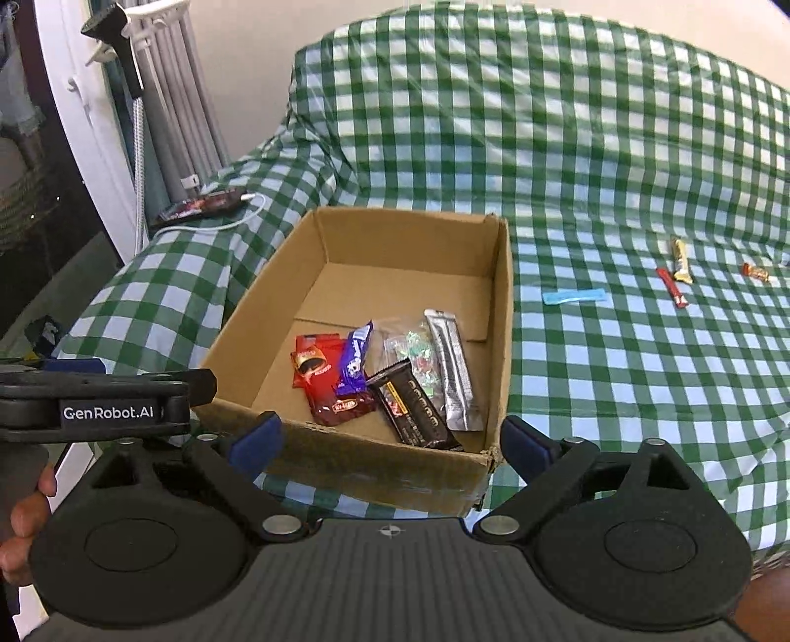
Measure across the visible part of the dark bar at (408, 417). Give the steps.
Real size ≈ 4.8 cm
Edge pixels: (393, 427), (432, 403)
Size in pixels = √((432 − 393)² + (427 − 403)²) = 46 px
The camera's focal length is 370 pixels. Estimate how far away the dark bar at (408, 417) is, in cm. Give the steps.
Depth = focal length × real size / size in pixels = 370 × 4.8 / 46 = 38.6 cm
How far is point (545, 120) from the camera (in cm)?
59.0
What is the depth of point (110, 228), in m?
0.916
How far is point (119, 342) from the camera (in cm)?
33.9
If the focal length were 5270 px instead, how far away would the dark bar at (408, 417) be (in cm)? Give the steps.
Depth = focal length × real size / size in pixels = 5270 × 4.8 / 46 = 549.9 cm
